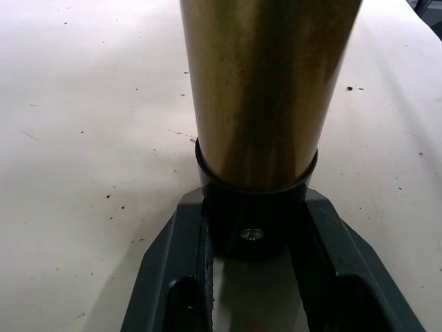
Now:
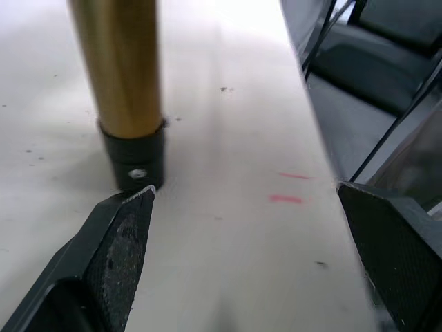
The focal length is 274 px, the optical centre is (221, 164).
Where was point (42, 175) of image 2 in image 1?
[117, 189]
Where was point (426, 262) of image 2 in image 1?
on the gripper
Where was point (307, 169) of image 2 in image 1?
out of view
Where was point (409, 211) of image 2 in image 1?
on the gripper
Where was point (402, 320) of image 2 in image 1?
on the gripper
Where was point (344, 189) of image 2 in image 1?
on the gripper
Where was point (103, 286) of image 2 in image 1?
on the gripper
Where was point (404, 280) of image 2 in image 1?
on the gripper
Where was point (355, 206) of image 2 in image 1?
on the gripper
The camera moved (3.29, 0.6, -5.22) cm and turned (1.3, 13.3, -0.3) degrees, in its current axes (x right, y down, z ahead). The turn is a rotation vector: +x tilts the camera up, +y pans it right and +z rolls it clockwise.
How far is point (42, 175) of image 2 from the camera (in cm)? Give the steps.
Match in image 1: (117, 189)
Lens distortion: small
Corrected for the turn = (117, 189) rotated by (-1.3, -13.3, 0.3) degrees = (35, 198)
Shift in y = 198 - 175 = 23 px
Pixels from centre = 198 - 164 = 34 px
Depth = (focal length · move down - pixels from centre · move ahead) / shift = (274 · 0.6 - 34 · (-5.22)) / 23 = (164.4 - (-177.48)) / 23 = 341.88 / 23 = 14.9 cm
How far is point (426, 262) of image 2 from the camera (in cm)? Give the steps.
Match in image 1: it moves with the camera, so can't triangulate
Depth by eye ≈ 6.3 cm
